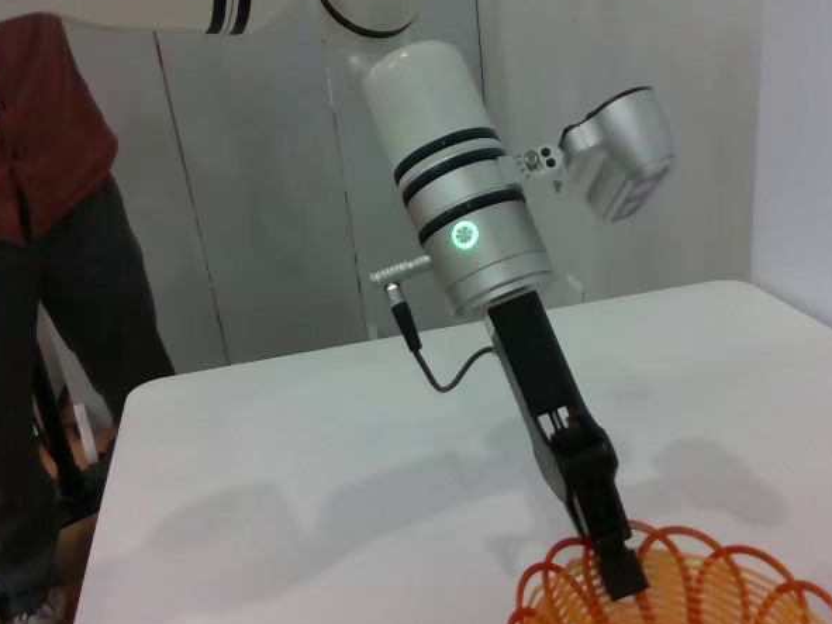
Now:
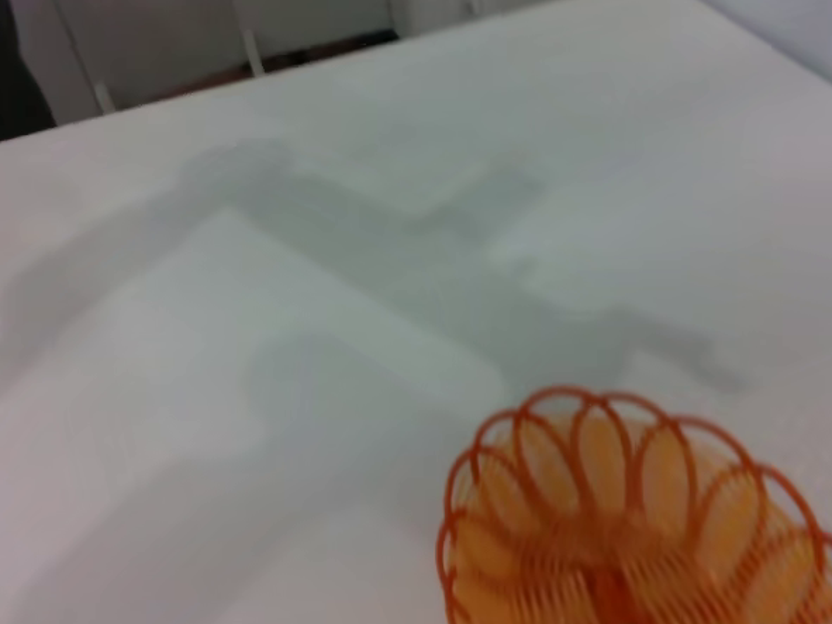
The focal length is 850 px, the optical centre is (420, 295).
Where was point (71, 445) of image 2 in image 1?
[188, 615]
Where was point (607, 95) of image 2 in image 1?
[688, 365]
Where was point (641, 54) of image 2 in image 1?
[720, 335]
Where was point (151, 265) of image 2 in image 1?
[274, 475]
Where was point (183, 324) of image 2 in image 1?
[296, 524]
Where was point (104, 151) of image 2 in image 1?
[248, 387]
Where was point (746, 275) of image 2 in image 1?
[818, 520]
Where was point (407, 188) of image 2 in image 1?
[502, 427]
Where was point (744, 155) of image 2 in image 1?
[815, 420]
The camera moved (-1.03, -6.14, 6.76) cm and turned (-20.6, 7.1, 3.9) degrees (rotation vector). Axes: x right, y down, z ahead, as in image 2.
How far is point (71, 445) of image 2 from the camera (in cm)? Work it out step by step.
Same point in image 1: (188, 615)
Lens distortion: small
With the camera's turn undone = (188, 615) rotated by (20.6, -7.1, -3.9) degrees = (102, 319)
Shift in y = 319 − 445 = -126 px
Pixels from centre = 319 − 295 = 24 px
Depth = (focal length × move down − pixels from centre × move ahead) ÷ shift = (850 × (-6.14) − 24 × 6.76) ÷ (-126) = (-5219 − 162.24) ÷ (-126) = -5381.24 ÷ (-126) = 42.7 cm
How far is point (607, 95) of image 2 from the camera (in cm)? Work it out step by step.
Same point in image 1: (688, 365)
Lens distortion: small
With the camera's turn undone = (688, 365) rotated by (20.6, -7.1, -3.9) degrees = (577, 40)
Shift in y = 40 − 95 = -55 px
Pixels from centre = 40 − 295 = -255 px
Depth = (focal length × move down − pixels from centre × move ahead) ÷ shift = (850 × (-6.14) − (-255) × 6.76) ÷ (-55) = (-5219 − (-1723.8)) ÷ (-55) = -3495.2 ÷ (-55) = 63.5 cm
